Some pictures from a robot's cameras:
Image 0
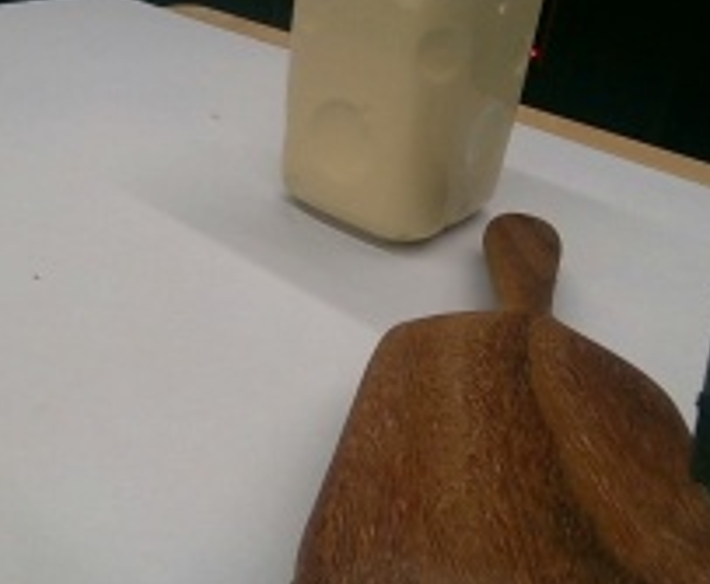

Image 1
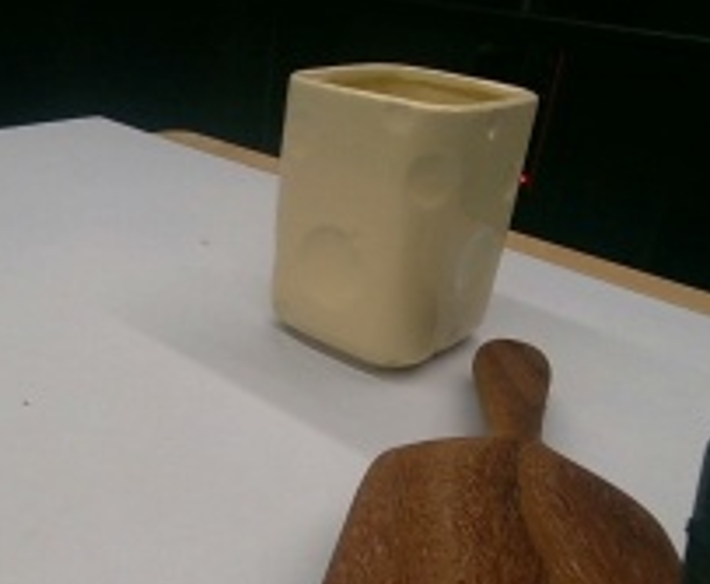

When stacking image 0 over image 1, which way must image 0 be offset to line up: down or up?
down

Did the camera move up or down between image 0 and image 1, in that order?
up

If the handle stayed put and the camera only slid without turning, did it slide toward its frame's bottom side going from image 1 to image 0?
yes

